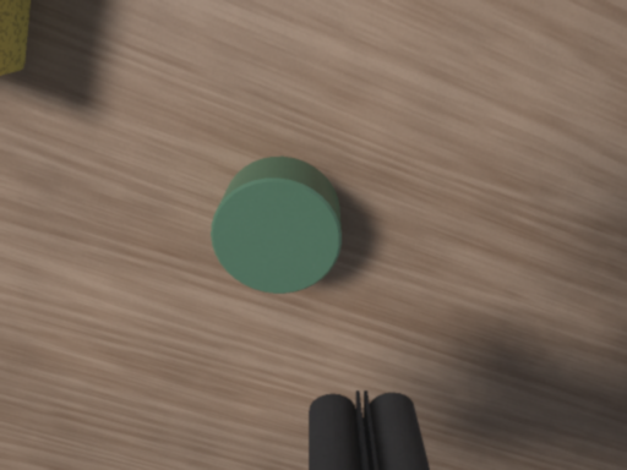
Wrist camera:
Which is the shorter reach from the fingertips, the cylinder or the surface at (234, 118)? Return JSON.
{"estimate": "cylinder"}
State the gripper-frame displacement from the fingertips to the surface at (565, 185). Use millimetres. Return JSON. Use signs: + is right and down and forward.
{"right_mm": 91, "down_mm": -23, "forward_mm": 96}
Which way is the surface at (282, 266) from the fingertips, left or right, and how far in millimetres? Return JSON. Use signs: + is right.
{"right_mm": -23}
How far past the fingertips, in the pointing direction, is the surface at (282, 266) in millimetres? Return JSON.
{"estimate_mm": 73}
